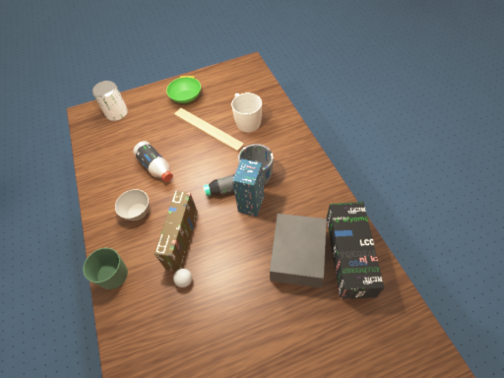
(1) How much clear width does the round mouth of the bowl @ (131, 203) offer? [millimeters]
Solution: 85
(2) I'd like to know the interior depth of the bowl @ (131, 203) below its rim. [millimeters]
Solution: 44
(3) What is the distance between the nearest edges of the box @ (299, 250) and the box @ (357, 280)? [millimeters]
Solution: 12
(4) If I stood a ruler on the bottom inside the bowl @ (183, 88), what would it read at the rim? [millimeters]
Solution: 35
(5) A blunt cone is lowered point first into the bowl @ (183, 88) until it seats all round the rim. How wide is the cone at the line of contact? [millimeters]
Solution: 110
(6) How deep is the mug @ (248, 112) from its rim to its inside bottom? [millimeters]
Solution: 83
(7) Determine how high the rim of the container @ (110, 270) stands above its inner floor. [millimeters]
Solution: 62
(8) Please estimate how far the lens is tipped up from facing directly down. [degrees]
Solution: 34
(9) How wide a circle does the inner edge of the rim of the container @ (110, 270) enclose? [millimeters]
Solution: 81
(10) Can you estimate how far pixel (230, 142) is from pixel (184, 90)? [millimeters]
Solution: 302
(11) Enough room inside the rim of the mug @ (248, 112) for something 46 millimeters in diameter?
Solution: yes
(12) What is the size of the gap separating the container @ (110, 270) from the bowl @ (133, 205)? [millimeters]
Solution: 95
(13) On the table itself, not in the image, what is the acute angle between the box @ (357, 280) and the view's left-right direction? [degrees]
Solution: 88
